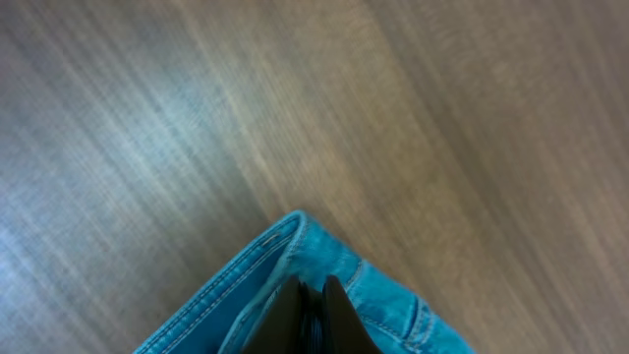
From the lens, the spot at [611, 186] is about 240 mm away.
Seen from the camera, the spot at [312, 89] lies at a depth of 161 mm.
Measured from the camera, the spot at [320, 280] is 152 mm away.
